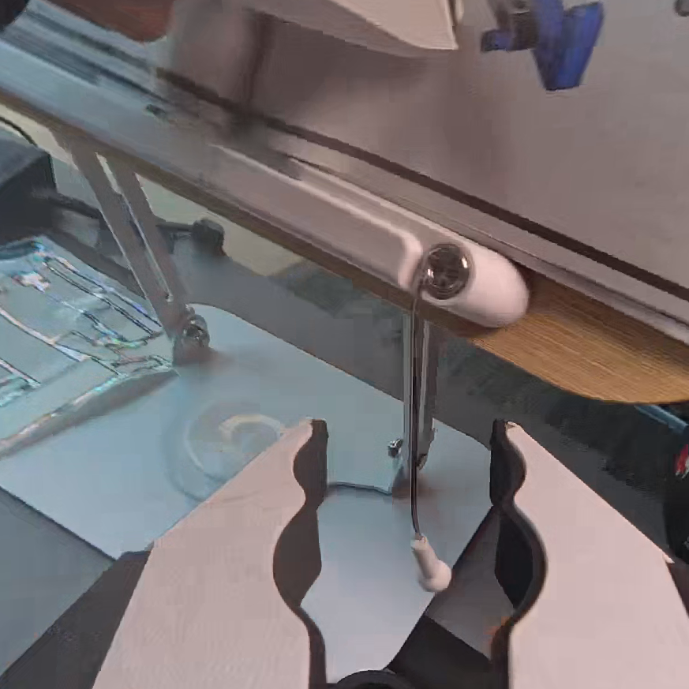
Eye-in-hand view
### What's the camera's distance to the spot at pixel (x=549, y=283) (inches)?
Approx. 6.0 in

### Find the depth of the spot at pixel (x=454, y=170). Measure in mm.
Approx. 149 mm

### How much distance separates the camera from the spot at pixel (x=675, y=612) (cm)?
Approx. 7.4 cm

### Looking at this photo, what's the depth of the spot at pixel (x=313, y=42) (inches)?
Approx. 6.3 in

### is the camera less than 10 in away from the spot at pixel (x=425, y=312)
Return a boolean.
True

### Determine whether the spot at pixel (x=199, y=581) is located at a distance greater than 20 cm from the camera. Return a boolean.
False

